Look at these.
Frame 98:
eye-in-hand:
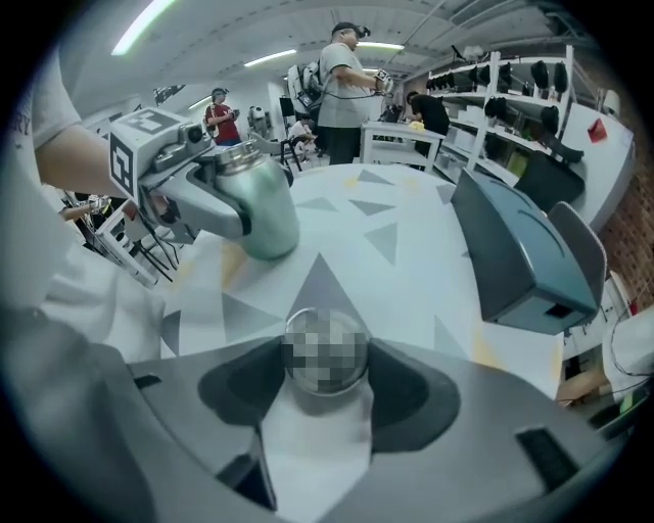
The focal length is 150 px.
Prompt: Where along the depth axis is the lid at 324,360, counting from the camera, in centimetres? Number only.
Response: 7.9

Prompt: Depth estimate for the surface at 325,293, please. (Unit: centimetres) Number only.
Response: 14.3

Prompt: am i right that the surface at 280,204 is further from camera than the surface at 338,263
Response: Nope.

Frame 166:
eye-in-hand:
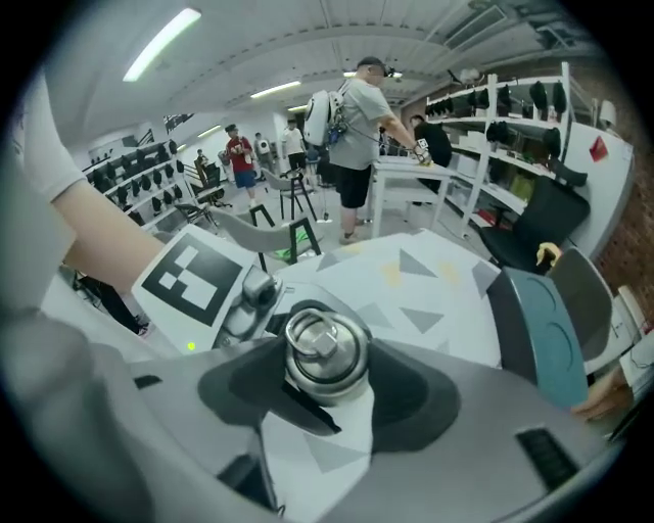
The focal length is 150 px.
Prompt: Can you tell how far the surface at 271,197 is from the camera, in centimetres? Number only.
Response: 314.8

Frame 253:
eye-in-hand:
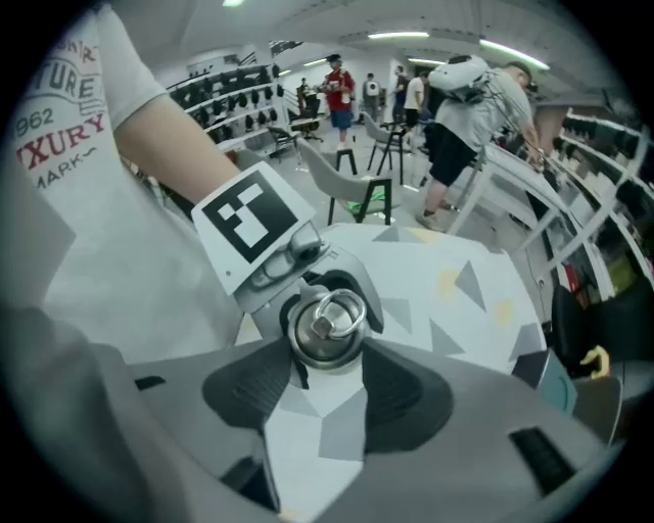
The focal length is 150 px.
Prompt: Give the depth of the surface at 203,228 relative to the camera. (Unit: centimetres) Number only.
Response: 8.7

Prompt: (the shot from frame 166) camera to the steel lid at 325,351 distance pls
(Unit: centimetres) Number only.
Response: 8.5

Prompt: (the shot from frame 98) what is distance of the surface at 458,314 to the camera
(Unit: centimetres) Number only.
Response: 11.8

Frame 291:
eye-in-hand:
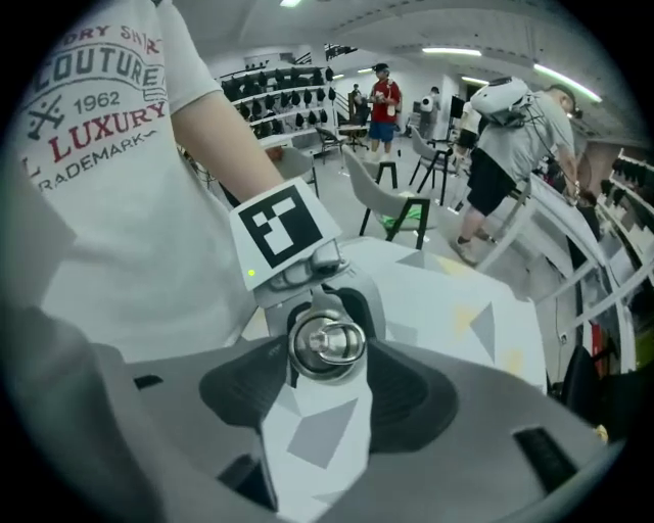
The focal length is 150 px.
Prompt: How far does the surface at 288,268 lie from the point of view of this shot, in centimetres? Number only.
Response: 13.6

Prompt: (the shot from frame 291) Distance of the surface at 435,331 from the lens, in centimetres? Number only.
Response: 20.5

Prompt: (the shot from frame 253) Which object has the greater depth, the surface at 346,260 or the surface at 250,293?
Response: surface at 346,260

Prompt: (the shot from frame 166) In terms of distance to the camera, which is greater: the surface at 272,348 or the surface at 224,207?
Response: surface at 224,207

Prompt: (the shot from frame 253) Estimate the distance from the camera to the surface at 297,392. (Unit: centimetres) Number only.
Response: 17.2

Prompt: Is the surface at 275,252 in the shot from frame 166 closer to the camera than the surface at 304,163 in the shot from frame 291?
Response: Yep.

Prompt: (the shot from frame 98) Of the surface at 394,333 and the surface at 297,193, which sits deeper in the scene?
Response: surface at 297,193

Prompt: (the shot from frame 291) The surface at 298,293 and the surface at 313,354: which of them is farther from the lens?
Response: surface at 298,293

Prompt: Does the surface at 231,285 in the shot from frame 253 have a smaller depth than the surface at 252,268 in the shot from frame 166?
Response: Yep.

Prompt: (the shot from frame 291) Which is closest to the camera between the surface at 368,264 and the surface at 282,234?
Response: surface at 282,234

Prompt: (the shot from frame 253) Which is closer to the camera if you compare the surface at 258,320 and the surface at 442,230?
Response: surface at 258,320

